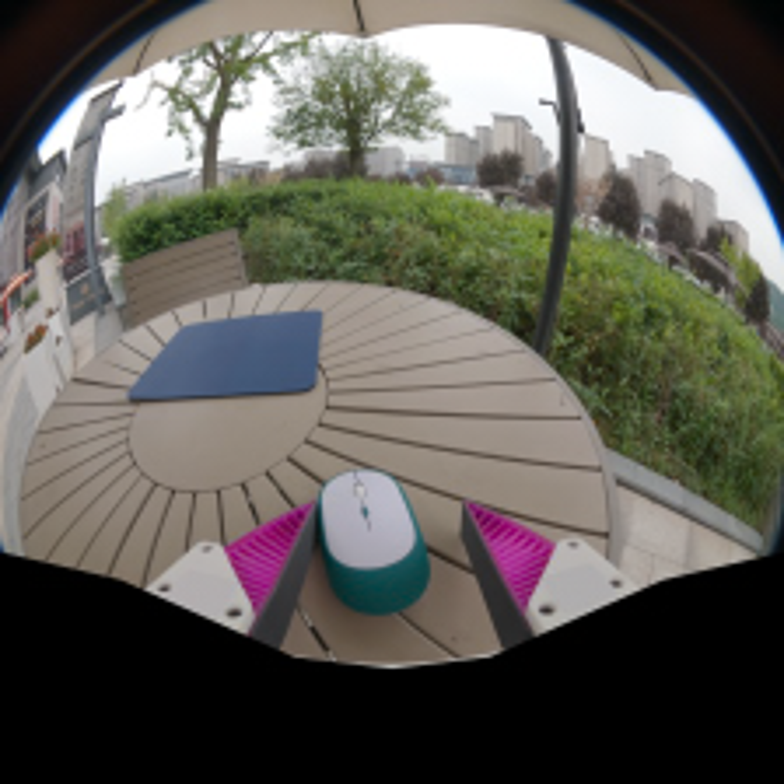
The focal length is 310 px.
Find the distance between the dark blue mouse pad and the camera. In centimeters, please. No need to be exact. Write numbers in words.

thirty-five centimetres

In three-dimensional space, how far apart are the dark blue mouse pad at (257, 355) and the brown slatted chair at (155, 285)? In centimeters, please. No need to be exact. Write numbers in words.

eighty centimetres

